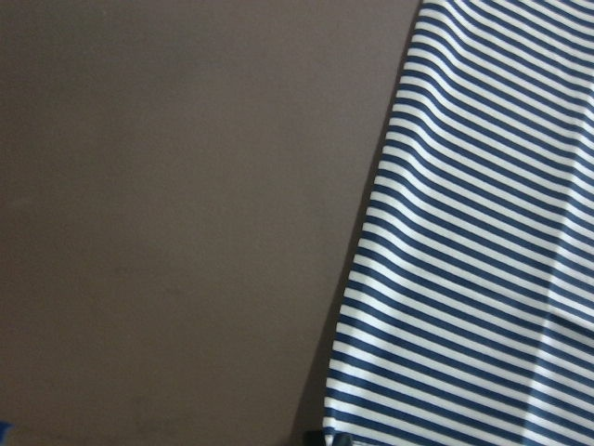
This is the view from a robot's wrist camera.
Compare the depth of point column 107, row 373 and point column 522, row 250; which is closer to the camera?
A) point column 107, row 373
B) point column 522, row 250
A) point column 107, row 373
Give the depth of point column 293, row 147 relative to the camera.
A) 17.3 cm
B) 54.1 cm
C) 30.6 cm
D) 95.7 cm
A) 17.3 cm
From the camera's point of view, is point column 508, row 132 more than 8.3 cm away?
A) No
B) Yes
B) Yes
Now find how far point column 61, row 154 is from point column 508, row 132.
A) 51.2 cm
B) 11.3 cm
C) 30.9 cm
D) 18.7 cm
D) 18.7 cm
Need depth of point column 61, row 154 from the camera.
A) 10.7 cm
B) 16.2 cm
B) 16.2 cm
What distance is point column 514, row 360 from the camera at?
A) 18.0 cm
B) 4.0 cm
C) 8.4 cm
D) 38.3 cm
A) 18.0 cm
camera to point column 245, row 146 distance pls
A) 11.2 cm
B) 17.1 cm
B) 17.1 cm
